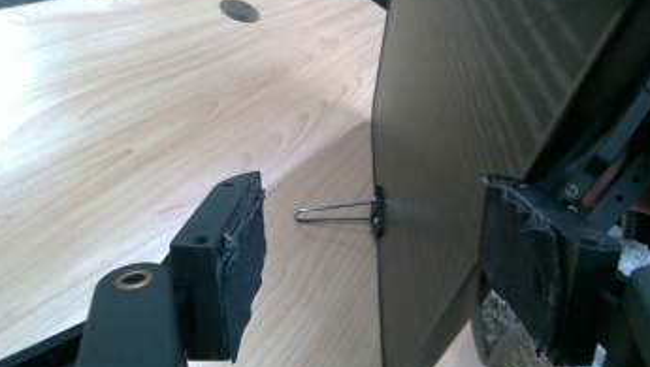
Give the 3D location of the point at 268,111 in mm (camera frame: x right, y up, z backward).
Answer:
(-56, 70, -408)

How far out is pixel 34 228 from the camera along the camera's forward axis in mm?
259

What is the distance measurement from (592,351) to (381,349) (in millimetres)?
236

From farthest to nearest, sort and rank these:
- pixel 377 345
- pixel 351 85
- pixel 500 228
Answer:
pixel 351 85 > pixel 377 345 > pixel 500 228

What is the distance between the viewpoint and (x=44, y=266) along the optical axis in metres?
0.247

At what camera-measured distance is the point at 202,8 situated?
1.576 ft

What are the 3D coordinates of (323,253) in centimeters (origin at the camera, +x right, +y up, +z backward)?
(-0.1, -5.6, -32.6)

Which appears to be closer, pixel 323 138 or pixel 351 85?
pixel 323 138

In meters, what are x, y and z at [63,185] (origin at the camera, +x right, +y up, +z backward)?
(-0.181, -0.001, -0.284)

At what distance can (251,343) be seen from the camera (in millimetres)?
261

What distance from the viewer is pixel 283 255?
0.312m

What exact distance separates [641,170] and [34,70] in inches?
16.32

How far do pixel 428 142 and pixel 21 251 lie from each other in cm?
25.1

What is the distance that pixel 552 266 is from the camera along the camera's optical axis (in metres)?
0.074

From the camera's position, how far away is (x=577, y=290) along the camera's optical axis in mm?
70

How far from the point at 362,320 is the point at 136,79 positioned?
287 mm

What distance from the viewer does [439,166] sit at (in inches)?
7.96

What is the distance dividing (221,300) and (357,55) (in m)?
0.505

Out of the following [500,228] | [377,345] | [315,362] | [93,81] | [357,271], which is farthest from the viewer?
[93,81]

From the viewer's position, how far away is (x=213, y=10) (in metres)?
0.487

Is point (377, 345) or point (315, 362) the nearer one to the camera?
point (315, 362)

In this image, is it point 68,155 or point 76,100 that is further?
point 76,100
